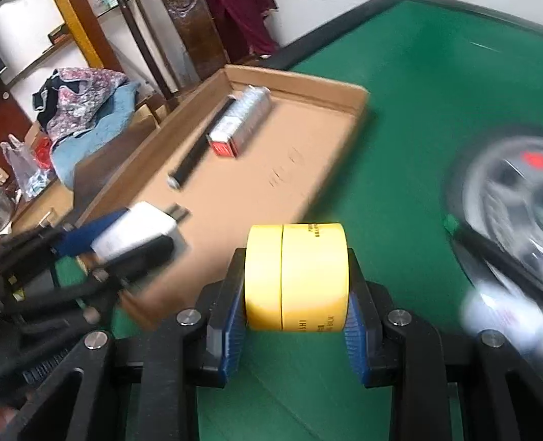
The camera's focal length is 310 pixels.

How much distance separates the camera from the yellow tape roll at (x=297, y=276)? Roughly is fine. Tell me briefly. Around 99 millimetres.
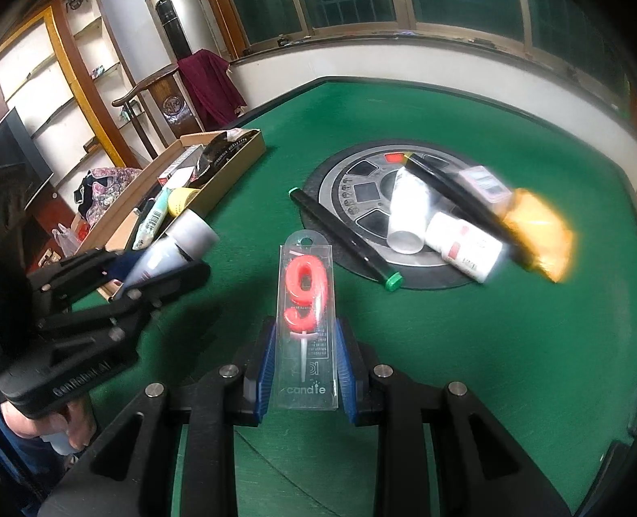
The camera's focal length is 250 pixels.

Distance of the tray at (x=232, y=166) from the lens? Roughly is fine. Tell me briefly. Close to 290 millimetres.
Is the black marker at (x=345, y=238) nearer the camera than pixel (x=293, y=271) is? Nope.
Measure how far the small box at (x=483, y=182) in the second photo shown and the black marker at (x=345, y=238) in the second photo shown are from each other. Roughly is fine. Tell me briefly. ~136 millimetres
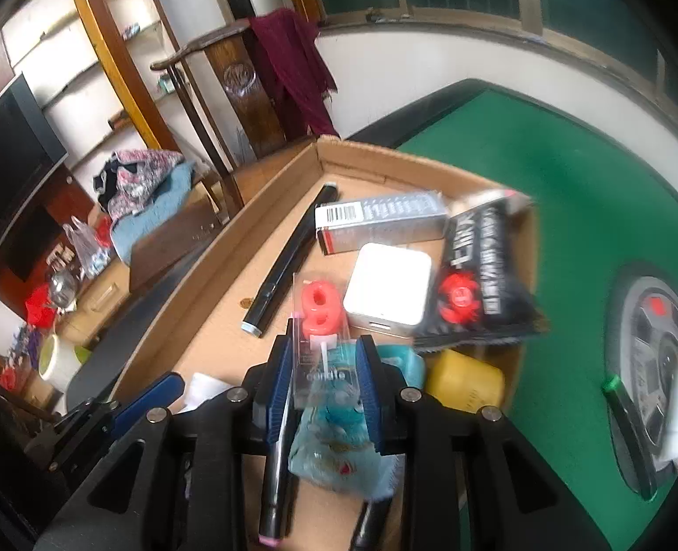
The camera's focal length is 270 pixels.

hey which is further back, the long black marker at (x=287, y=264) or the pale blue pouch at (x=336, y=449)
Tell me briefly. My answer is the long black marker.
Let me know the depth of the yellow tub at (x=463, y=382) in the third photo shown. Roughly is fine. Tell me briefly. Approximately 105 millimetres.
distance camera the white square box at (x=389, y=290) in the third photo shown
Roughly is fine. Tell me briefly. Looks like 150 millimetres.
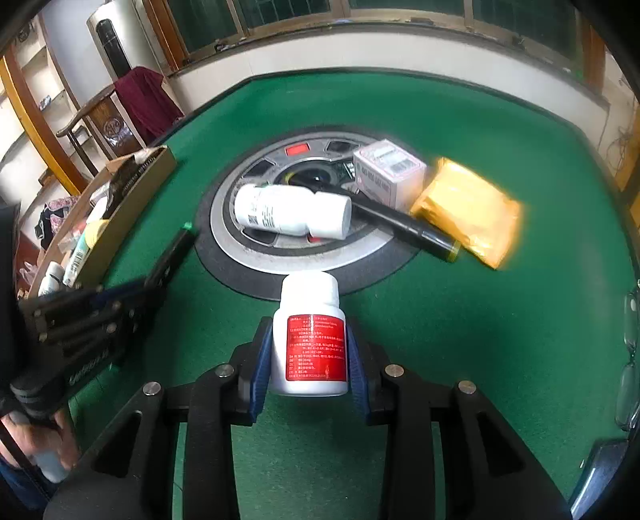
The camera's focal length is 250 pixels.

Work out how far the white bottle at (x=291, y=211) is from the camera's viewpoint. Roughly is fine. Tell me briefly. About 159 millimetres from the camera.
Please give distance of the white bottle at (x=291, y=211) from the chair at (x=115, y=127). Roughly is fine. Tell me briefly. I'd say 1114 millimetres.
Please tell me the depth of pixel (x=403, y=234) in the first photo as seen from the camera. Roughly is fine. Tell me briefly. Maybe 237 millimetres.
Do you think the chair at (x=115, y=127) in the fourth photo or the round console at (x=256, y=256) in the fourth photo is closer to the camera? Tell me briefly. The round console is closer.
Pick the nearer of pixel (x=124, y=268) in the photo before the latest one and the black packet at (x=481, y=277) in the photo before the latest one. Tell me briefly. The black packet at (x=481, y=277) in the photo before the latest one is in front.
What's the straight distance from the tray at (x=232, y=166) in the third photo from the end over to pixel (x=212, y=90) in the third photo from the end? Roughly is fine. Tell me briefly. Straight line: 885 millimetres.
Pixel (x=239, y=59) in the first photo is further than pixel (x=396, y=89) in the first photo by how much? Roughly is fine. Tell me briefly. That's about 693 millimetres.
